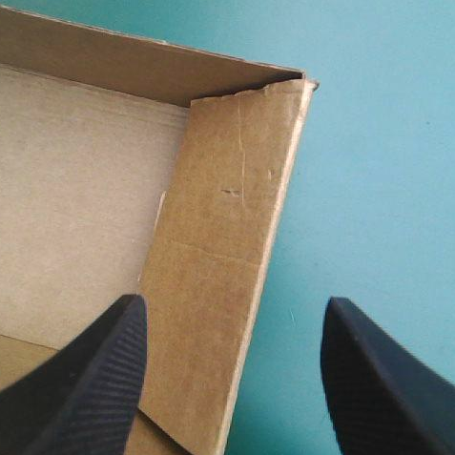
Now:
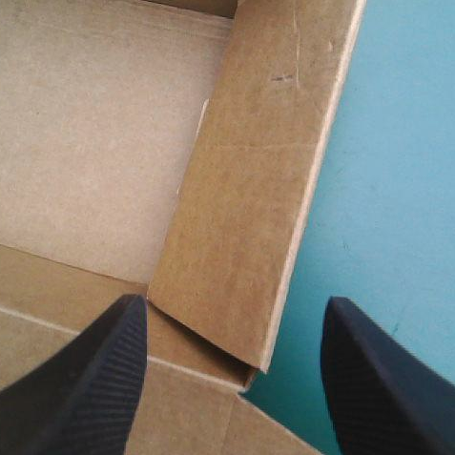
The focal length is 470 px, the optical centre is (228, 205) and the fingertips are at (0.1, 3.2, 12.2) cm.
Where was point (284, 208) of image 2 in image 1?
[233, 320]
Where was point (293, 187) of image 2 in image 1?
[240, 302]
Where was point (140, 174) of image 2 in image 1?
[100, 253]
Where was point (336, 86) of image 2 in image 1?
[275, 214]
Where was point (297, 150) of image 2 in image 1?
[243, 266]
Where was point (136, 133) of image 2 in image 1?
[95, 214]
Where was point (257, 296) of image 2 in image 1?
[210, 399]
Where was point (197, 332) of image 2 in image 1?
[158, 425]
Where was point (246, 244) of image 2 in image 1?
[201, 348]
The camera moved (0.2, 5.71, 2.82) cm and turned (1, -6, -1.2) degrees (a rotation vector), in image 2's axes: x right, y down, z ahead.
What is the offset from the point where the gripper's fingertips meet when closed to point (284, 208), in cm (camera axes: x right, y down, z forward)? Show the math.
Match in image 1: (233, 320)
Lens distortion: small
With the camera's turn undone = (233, 320) rotated by (-1, 6, 1.2) degrees = (280, 330)
Parallax in y = 330 - 208 = 122 px
Pixels from centre = 330 - 205 = 125 px
Depth = (focal length * move down - pixels from centre * move ahead) / parallax = (470 * 5.71 - 125 * 2.82) / 122 = (2683.7 - 352.5) / 122 = 2331.2 / 122 = 19.1 cm
Right of the camera = (x - centre x) * depth / focal length = (284 - 228) * 19.1 / 470 = 2.3 cm
Down from the camera = (y - centre y) * depth / focal length = (208 - 205) * 19.1 / 470 = 0.1 cm
Offset = (right, down, depth) - fingertips = (2.3, 0.1, 19.1) - (0.1, 3.2, 12.2) = (2.2, -3.1, 6.9) cm
Between the fingers? no
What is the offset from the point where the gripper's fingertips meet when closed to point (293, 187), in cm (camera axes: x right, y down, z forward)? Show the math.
Match in image 1: (240, 302)
Lens distortion: small
With the camera's turn undone = (240, 302) rotated by (-1, 6, 1.2) degrees = (288, 312)
Parallax in y = 312 - 187 = 125 px
Pixels from centre = 312 - 205 = 107 px
Depth = (focal length * move down - pixels from centre * move ahead) / parallax = (470 * 5.71 - 107 * 2.82) / 125 = (2683.7 - 301.74) / 125 = 2381.96 / 125 = 19.1 cm
Right of the camera = (x - centre x) * depth / focal length = (293 - 228) * 19.1 / 470 = 2.6 cm
Down from the camera = (y - centre y) * depth / focal length = (187 - 205) * 19.1 / 470 = -0.7 cm
Offset = (right, down, depth) - fingertips = (2.6, -0.7, 19.1) - (0.1, 3.2, 12.2) = (2.5, -3.9, 6.9) cm
Between the fingers? no
